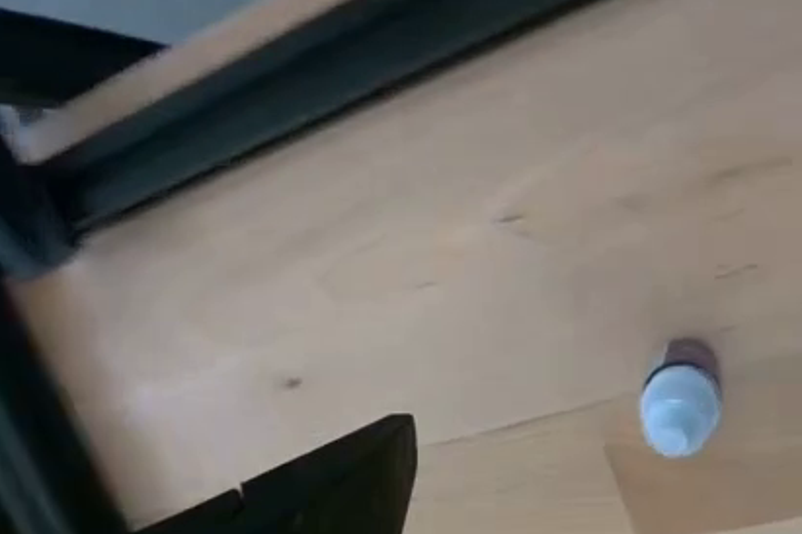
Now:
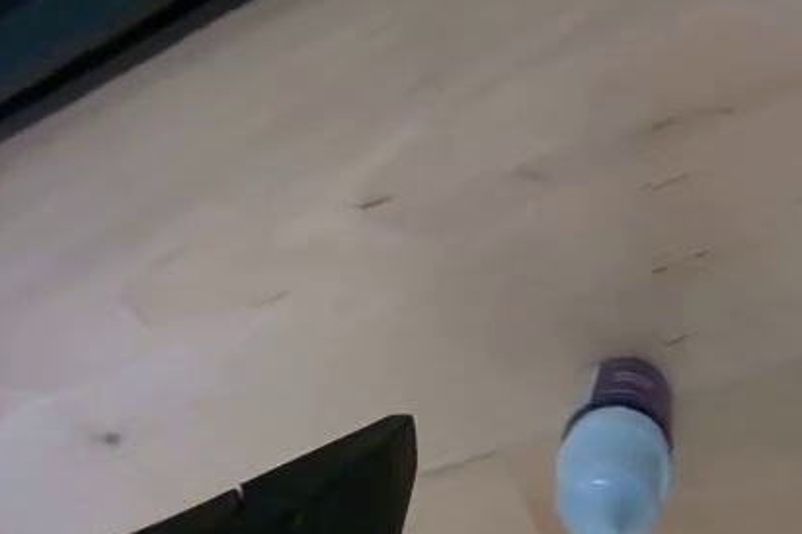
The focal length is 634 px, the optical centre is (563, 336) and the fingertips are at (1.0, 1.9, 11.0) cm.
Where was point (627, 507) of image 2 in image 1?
[692, 424]
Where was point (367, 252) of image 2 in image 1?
[502, 254]
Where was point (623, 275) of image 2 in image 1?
[691, 279]
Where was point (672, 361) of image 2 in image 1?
[724, 343]
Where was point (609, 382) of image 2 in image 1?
[677, 352]
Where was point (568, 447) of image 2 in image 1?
[648, 390]
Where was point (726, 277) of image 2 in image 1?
[768, 284]
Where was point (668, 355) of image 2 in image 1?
[721, 339]
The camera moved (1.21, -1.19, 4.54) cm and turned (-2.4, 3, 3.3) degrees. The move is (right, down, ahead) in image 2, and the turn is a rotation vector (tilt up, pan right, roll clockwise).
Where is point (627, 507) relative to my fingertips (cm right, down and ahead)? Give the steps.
Match in image 1: (692, 424)
Lens distortion: small
With the camera's turn undone = (692, 424) rotated by (2.4, -3, -3.3) degrees = (661, 390)
Parallax in y = 390 - 507 = -117 px
Pixels from centre = 390 - 336 = 54 px
Depth = (focal length × move down - pixels from centre × move ahead) / parallax = (634 × (-1.19) - 54 × 4.54) / (-117) = (-754.46 - 245.16) / (-117) = -999.62 / (-117) = 8.5 cm
Right of the camera = (x - centre x) × depth / focal length = (627 - 563) × 8.5 / 634 = 0.9 cm
Down from the camera = (y - centre y) × depth / focal length = (507 - 336) × 8.5 / 634 = 2.3 cm
Offset = (right, down, depth) - fingertips = (0.9, 2.3, 8.5) - (1.0, 1.9, 11.0) = (-0.1, 0.4, -2.5) cm
Is that point where the fingertips would close? yes
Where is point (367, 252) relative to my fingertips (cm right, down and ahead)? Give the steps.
Match in image 1: (502, 254)
Lens distortion: small
With the camera's turn undone = (502, 254) rotated by (2.4, -3, -3.3) degrees = (462, 231)
Parallax in x = 462 - 367 = 95 px
Pixels from centre = 462 - 563 = -101 px
Depth = (focal length × move right - pixels from centre × move ahead) / parallax = (634 × 1.21 - (-101) × 4.54) / 95 = (767.14 - (-458.54)) / 95 = 1225.68 / 95 = 12.9 cm
Right of the camera = (x - centre x) × depth / focal length = (367 - 563) × 12.9 / 634 = -4.0 cm
Down from the camera = (y - centre y) × depth / focal length = (252 - 336) × 12.9 / 634 = -1.7 cm
Offset = (right, down, depth) - fingertips = (-4.0, -1.7, 12.9) - (1.0, 1.9, 11.0) = (-5.0, -3.6, 1.9) cm
Is that point where the fingertips would close? no
